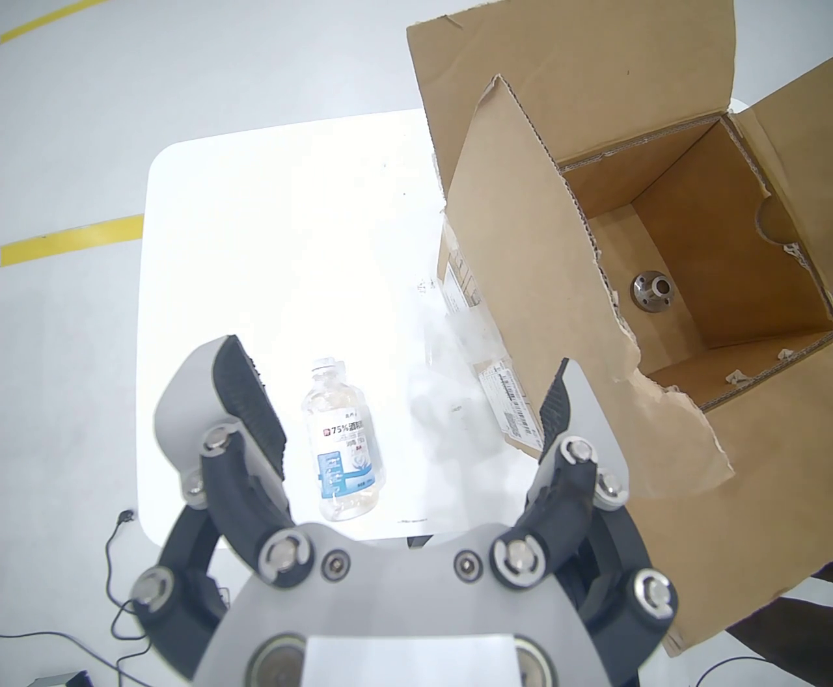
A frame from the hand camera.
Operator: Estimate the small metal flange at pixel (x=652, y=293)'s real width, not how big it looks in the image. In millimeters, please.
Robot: 59 mm
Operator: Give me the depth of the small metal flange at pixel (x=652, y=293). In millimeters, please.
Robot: 399 mm
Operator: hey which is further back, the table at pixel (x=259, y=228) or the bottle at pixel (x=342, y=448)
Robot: The table
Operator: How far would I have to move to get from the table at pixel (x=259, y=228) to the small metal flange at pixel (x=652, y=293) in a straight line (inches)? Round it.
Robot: 22 in
